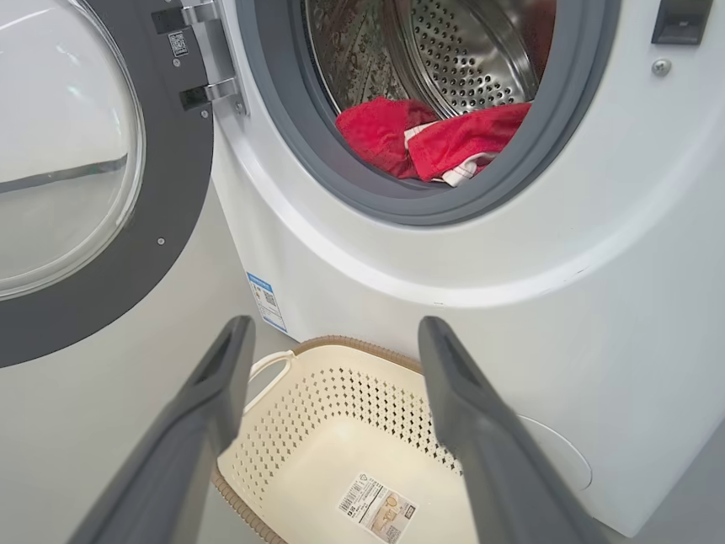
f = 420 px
Query: What's the distance from my viewpoint to the spot at pixel (529, 1)?
Result: 49.7 centimetres
Query: Give the depth of the clothes at (432, 136) relative to the camera.
Result: 40.0 centimetres
Query: how far past the spot at pixel (78, 168) is the basket at (323, 413), depth-wise
Result: 17.1 centimetres
Query: I'd like to know the distance between the basket at (323, 413) and the door hinge at (221, 49).
Result: 45.4 centimetres
Query: How far does the clothes at (432, 136) sit from the spot at pixel (529, 1)?
Result: 25.4 centimetres
Query: In terms of depth, which comes first from the camera: the door hinge at (221, 49) or the spot at pixel (641, 397)?
Result: the spot at pixel (641, 397)
Query: Depth reading at the spot at pixel (324, 265)?
Result: 48.8 centimetres
